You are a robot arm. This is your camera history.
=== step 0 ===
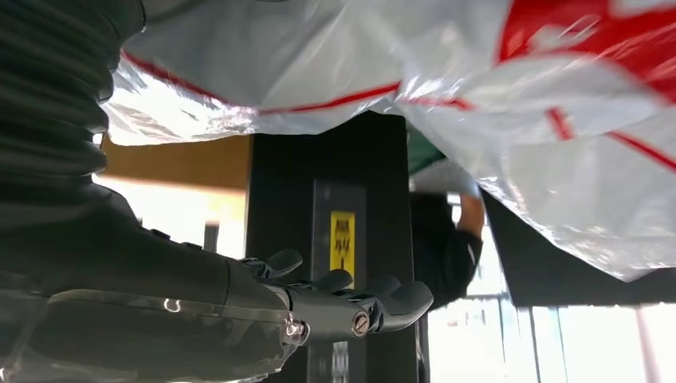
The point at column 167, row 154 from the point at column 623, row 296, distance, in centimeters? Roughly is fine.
Around 59 cm.

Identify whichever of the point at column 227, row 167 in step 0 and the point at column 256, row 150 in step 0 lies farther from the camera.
It's the point at column 227, row 167 in step 0.

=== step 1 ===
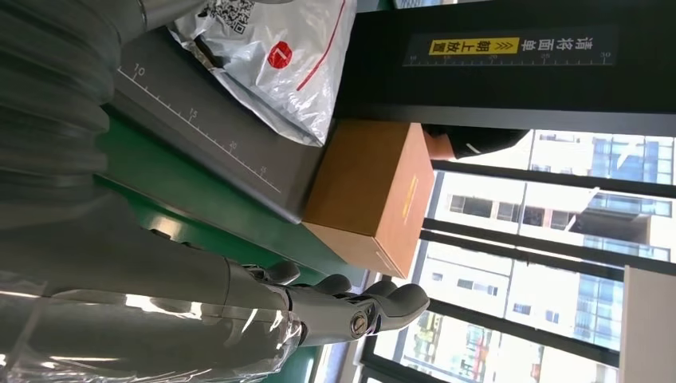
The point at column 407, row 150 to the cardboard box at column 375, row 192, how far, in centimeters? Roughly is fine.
That's roughly 8 cm.

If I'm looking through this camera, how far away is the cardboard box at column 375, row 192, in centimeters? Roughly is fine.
About 46 cm from the camera.

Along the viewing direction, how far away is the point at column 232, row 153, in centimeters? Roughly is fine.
Maybe 32 cm.

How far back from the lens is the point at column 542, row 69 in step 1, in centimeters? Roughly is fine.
About 35 cm.

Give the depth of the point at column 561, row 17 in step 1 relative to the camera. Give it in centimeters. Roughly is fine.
About 36 cm.

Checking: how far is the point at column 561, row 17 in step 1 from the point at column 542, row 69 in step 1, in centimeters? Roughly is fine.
7 cm

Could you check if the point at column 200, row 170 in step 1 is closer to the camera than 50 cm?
Yes

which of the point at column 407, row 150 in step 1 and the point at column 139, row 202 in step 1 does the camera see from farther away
The point at column 407, row 150 in step 1 sits farther back.

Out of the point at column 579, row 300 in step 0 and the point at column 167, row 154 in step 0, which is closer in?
It's the point at column 167, row 154 in step 0.

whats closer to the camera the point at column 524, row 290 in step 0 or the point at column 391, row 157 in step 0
The point at column 391, row 157 in step 0 is closest.

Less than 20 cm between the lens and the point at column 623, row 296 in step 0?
No

